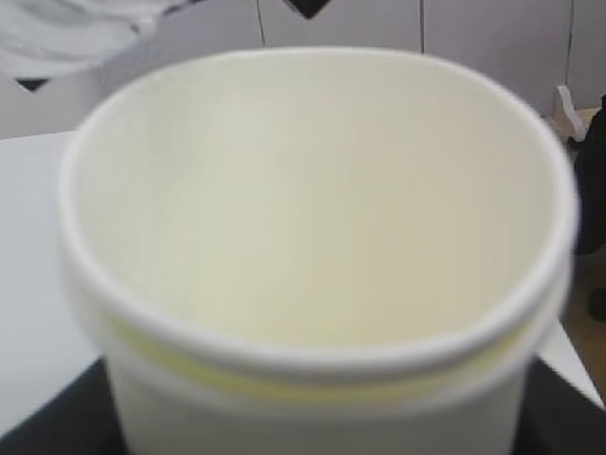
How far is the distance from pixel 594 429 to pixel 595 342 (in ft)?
4.43

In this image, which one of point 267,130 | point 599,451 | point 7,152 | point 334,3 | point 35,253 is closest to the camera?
point 599,451

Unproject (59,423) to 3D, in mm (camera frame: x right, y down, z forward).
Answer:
(-29, 23, 84)

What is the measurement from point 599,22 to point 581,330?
0.91 m

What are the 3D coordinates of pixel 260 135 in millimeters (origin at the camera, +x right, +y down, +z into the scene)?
(-7, -15, 112)

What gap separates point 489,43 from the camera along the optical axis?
5.843 feet

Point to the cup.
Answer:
(321, 285)

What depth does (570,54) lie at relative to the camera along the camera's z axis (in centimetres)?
184.3

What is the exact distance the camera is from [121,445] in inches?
3.41

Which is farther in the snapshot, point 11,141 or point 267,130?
point 11,141

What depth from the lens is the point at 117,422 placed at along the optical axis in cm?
8.6

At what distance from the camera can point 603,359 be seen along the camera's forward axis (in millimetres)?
1281

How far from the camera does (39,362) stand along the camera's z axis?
1.120 ft

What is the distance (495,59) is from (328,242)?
1819 millimetres

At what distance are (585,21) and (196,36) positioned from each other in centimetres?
102.8

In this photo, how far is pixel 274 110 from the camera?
4.36 inches

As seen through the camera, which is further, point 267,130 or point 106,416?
point 267,130

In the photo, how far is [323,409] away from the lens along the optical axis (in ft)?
0.21
